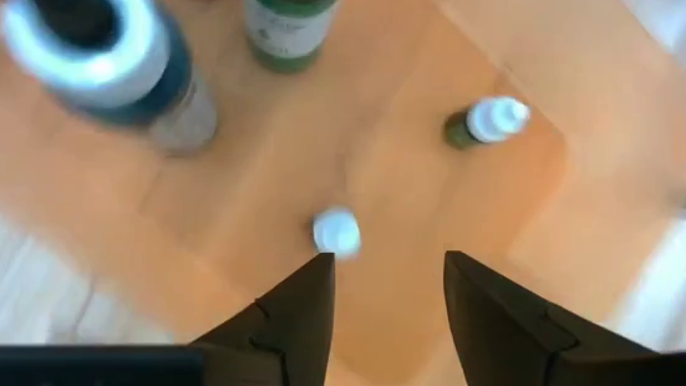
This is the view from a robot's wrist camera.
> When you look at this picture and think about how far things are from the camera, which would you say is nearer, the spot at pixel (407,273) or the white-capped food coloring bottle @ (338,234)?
the white-capped food coloring bottle @ (338,234)
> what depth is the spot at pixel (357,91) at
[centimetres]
roughly 20.4 cm
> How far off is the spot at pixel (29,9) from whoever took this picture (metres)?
roughly 0.082 m
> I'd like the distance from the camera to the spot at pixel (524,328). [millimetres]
roughly 63 mm
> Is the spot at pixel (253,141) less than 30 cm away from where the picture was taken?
yes
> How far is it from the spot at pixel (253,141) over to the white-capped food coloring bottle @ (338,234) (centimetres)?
roughly 6.3 cm
